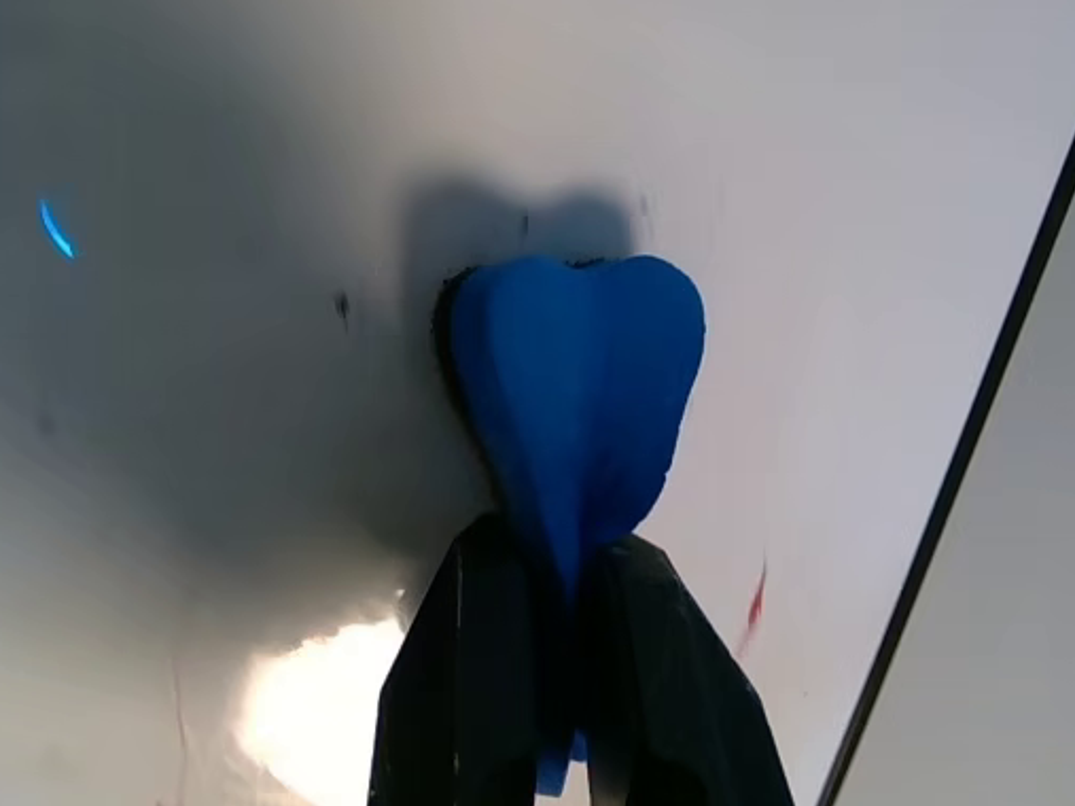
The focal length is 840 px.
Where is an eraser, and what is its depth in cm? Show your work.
Pixel: (577, 414)
Edges: (482, 459), (701, 361)
Size in pixels = sqrt((701 - 482)^2 + (459 - 361)^2) = 240 px
Physical size: about 3.3 cm
Distance from the camera = focal length * physical size / size in pixels = 840 * 3.3 / 240 = 11.6 cm
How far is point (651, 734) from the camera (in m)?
0.08
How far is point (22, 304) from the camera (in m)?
0.09
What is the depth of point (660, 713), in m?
0.08
